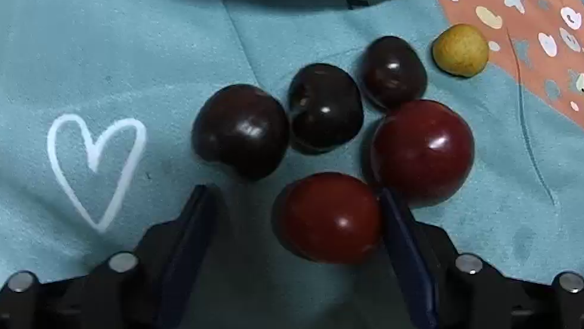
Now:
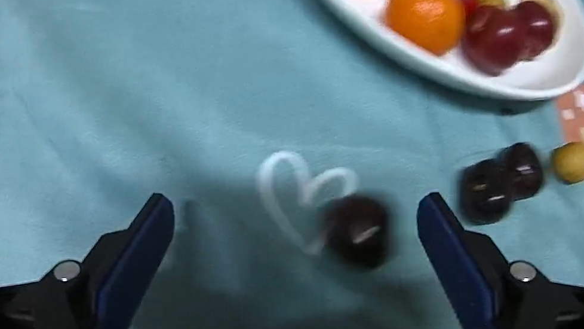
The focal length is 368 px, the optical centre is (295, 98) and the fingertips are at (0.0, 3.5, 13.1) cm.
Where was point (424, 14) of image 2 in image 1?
out of view
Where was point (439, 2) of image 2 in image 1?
out of view
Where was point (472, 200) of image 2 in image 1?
[295, 121]
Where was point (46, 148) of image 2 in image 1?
out of view
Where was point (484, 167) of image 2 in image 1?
[306, 73]
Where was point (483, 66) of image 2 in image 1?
out of view
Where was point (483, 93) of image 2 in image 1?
out of view
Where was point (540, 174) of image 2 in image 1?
[419, 72]
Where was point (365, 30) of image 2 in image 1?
out of view
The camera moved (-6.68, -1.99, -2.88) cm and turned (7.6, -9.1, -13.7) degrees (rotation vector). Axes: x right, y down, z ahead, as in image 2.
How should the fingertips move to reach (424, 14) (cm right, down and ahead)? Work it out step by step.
In image 1: out of view, so can't triangulate
Depth by eye ≈ 17.8 cm
Right of the camera ≈ 6.7 cm
Down from the camera ≈ -4.3 cm
Offset = (right, down, depth) − fingertips = (6.7, -4.3, 17.8) − (0.0, 3.5, 13.1) = (6.7, -7.8, 4.7) cm
Between the fingers? no
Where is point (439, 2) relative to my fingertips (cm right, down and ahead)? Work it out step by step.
In image 1: out of view, so can't triangulate
Depth by eye ≈ 17.9 cm
Right of the camera ≈ 7.6 cm
Down from the camera ≈ -5.1 cm
Offset = (right, down, depth) − fingertips = (7.6, -5.1, 17.9) − (0.0, 3.5, 13.1) = (7.6, -8.6, 4.8) cm
Between the fingers? no
